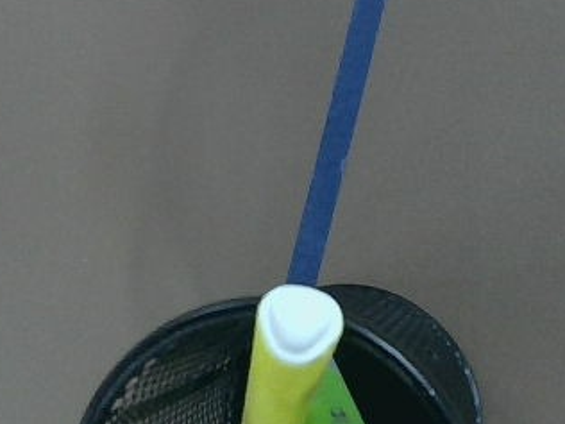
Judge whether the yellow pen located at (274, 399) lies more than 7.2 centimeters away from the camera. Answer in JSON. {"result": true}
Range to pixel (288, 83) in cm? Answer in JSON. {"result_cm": 27.3}
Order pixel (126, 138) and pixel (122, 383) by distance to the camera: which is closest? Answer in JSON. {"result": "pixel (122, 383)"}
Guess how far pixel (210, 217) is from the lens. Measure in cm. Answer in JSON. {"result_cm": 27.8}
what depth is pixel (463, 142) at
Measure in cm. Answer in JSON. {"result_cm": 25.8}
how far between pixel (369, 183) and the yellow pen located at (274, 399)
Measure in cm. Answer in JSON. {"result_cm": 10.6}
